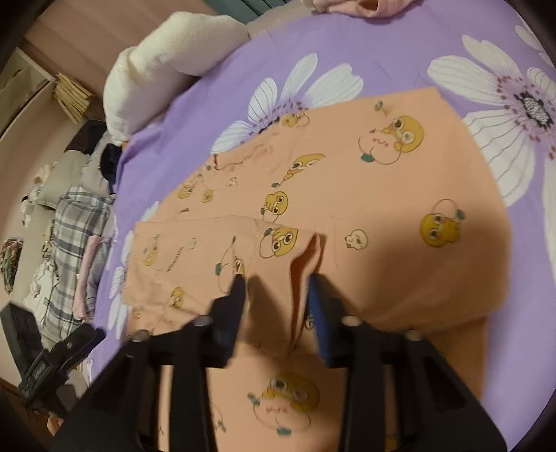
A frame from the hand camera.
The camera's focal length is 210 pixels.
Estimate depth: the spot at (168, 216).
around 10.9 inches
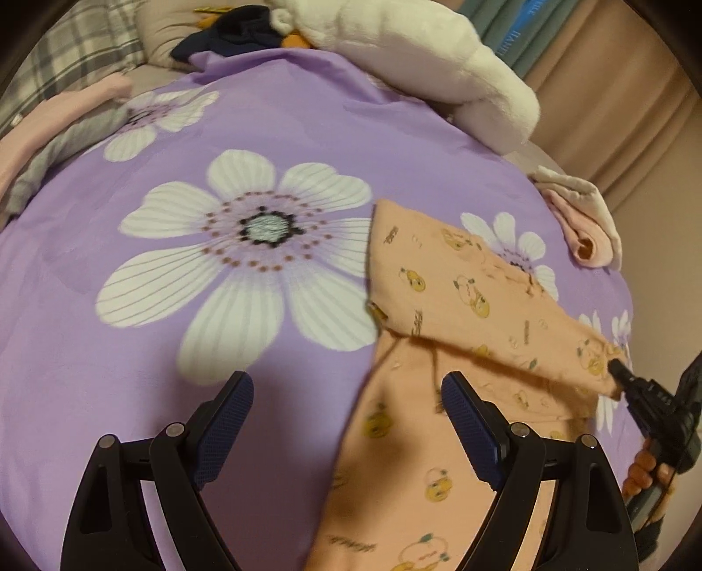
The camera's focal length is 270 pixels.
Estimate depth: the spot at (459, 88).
around 11.8 inches
